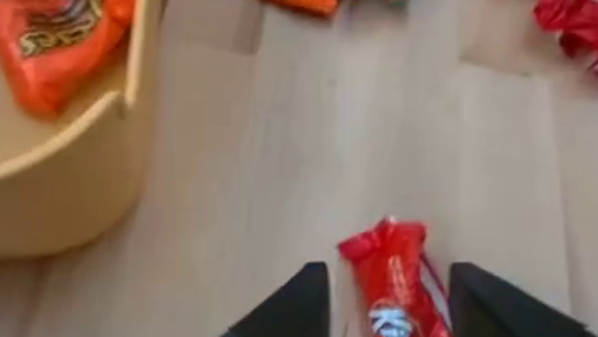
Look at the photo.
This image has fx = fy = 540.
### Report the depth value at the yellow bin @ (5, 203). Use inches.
5.1 inches.

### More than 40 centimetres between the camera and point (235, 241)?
No.

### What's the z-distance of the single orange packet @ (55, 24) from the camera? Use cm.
20.8 centimetres.

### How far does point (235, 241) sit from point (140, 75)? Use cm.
6.5 centimetres.

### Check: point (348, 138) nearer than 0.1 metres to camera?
No.

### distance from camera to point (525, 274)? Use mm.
192 millimetres.

